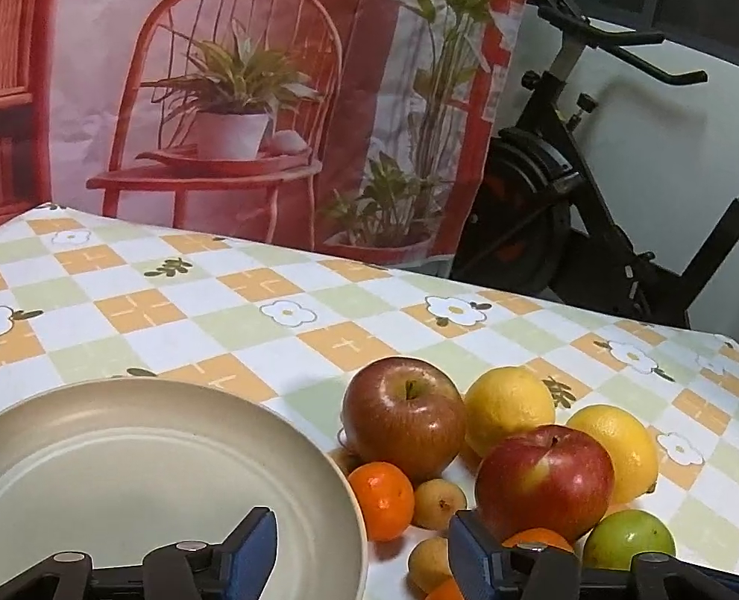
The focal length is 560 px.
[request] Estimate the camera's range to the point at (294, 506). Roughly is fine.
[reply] ~24 cm
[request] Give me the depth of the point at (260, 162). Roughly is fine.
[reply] ~97 cm
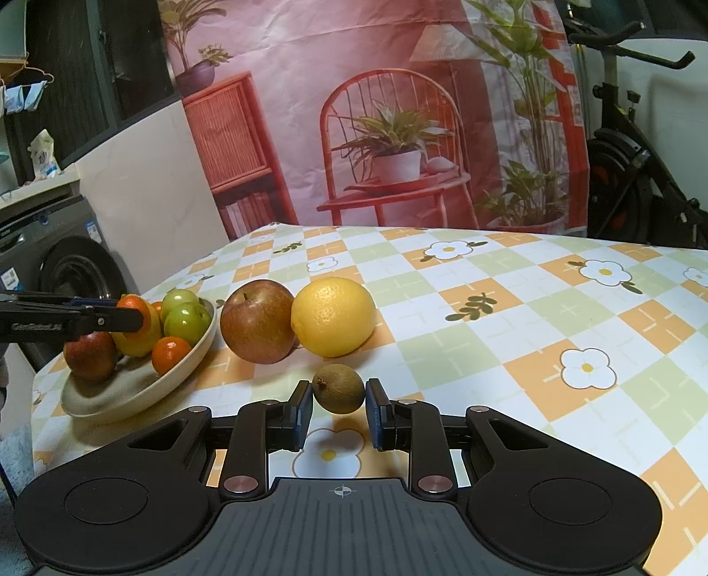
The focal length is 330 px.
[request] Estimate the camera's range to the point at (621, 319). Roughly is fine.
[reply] ~18 cm
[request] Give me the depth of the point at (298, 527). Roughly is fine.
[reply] ~5 cm
